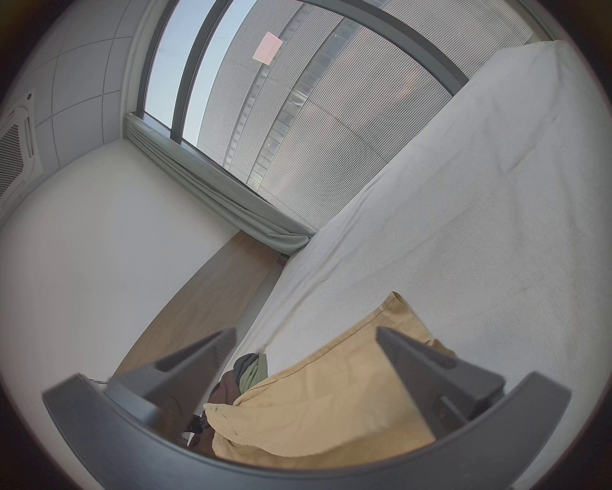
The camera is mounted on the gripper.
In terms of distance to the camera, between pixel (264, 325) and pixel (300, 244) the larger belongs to pixel (300, 244).
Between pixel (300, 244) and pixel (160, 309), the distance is ninety-nine centimetres.
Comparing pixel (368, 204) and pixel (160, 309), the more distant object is pixel (160, 309).
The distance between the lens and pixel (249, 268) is one hundred sixteen centimetres.
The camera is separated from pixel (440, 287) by sixteen centimetres.
